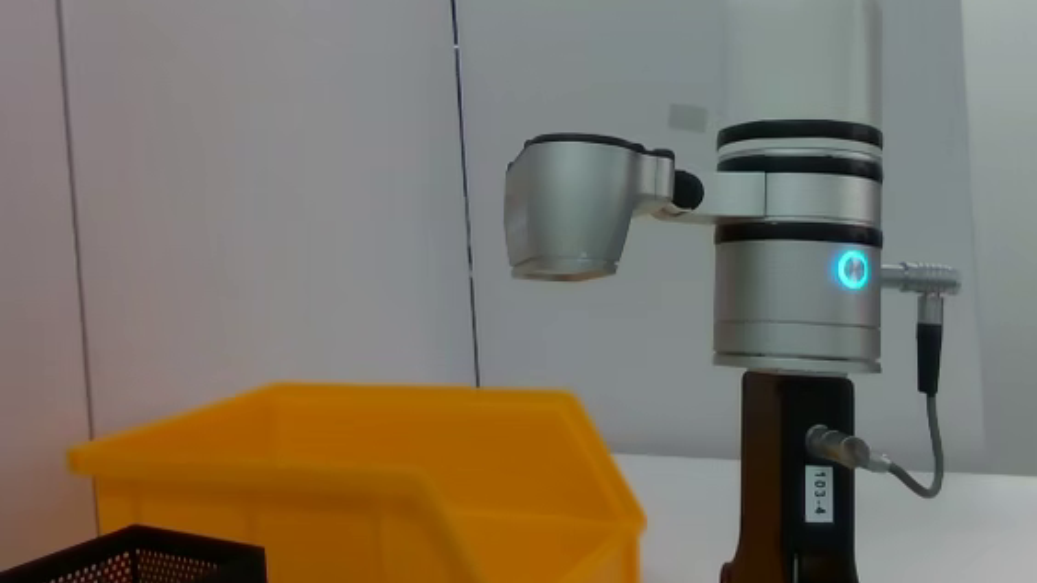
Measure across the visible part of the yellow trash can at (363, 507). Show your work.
True span ≈ 23.9 cm
Endpoints: (98, 507), (640, 507)
Span in pixels = 640 − 98 = 542 px
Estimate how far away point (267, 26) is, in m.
0.727
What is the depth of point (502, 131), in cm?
92.5
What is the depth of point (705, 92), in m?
0.864
